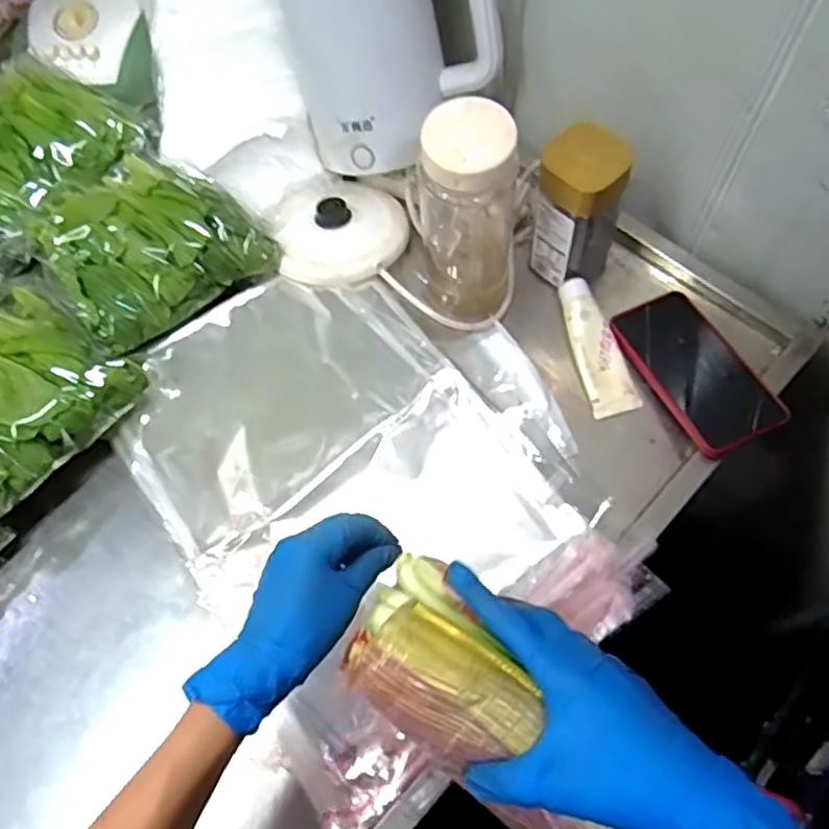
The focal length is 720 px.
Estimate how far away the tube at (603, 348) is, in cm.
65.7
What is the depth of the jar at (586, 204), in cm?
64.1
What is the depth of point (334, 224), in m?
0.694
